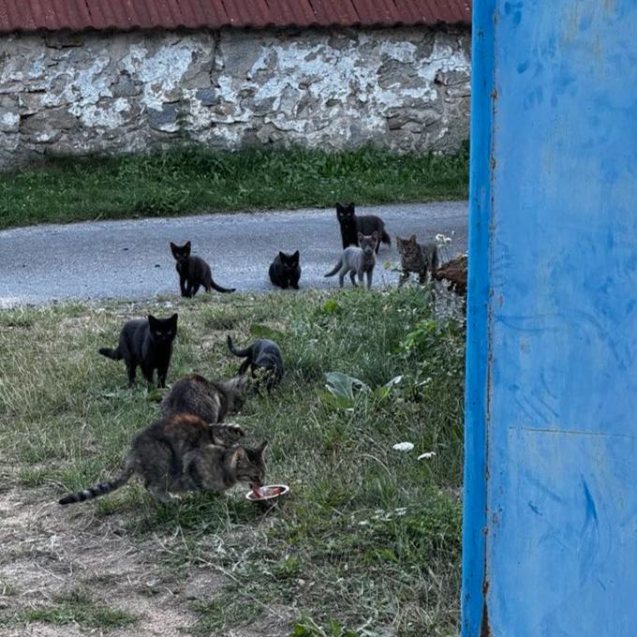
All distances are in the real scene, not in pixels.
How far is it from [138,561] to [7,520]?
79 cm

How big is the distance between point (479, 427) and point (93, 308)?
6619 millimetres

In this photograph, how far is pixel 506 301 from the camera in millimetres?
2854

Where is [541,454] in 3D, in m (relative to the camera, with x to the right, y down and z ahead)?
(0.50, 0.30, 2.86)

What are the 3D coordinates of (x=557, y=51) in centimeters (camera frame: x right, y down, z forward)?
(51, -57, 274)

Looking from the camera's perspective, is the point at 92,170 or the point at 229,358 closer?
the point at 229,358

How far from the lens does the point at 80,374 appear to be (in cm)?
733

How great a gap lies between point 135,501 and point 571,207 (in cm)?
319

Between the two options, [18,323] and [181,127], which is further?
[181,127]

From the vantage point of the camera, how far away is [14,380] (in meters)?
7.22

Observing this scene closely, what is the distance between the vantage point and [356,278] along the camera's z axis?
1162 centimetres

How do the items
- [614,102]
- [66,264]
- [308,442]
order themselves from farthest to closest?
[66,264]
[308,442]
[614,102]

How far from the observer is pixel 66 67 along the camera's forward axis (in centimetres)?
1521

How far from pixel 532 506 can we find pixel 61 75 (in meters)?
13.2

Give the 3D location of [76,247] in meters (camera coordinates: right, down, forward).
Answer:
(-2.33, -0.68, 12.38)

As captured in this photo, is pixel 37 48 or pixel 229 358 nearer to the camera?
pixel 229 358

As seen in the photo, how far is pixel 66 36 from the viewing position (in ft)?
49.5

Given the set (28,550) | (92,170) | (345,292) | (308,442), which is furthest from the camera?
(92,170)

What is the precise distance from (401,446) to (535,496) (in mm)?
2885

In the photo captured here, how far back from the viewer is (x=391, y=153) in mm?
16031

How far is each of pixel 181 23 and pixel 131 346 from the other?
860 centimetres

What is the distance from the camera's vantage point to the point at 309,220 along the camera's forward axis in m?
13.6

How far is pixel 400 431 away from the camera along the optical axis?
599 cm
